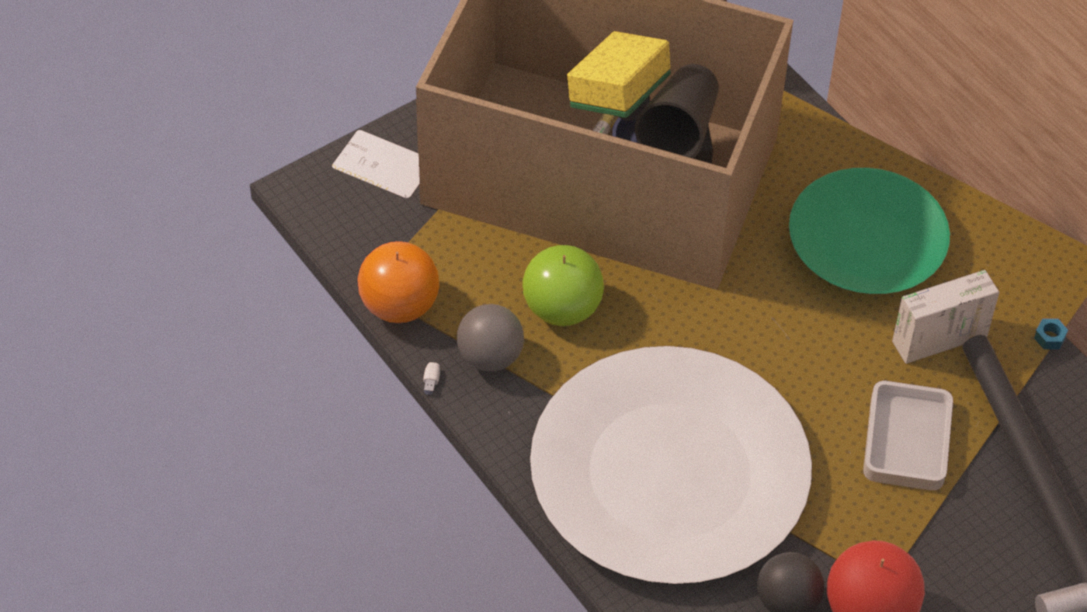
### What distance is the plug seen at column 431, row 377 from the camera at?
About 2.26 m.

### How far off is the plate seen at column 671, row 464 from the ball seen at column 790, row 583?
About 0.18 m.

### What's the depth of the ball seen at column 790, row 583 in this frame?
About 2.09 m.

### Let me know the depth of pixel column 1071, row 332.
About 2.80 m.

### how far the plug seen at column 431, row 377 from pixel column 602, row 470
About 0.18 m.

